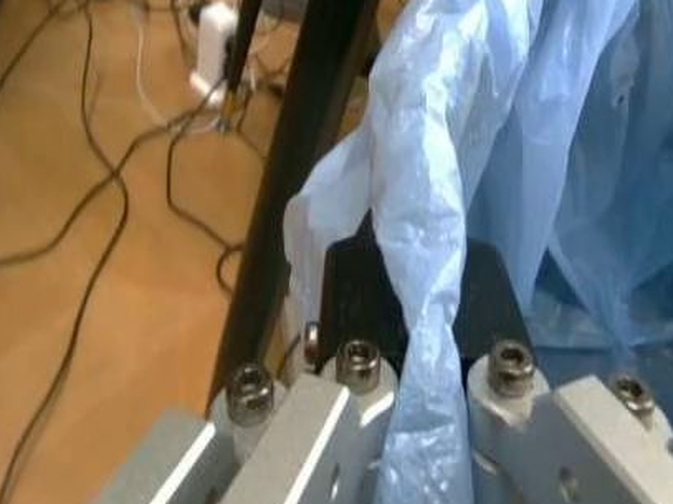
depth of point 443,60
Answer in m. 0.109 metres.
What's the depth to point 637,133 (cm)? 17.7 centimetres.
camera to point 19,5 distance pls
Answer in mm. 1300 millimetres.
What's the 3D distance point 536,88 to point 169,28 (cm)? 141.5 centimetres.
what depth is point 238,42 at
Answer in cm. 111.4 centimetres.
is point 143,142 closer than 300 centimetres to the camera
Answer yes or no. Yes.
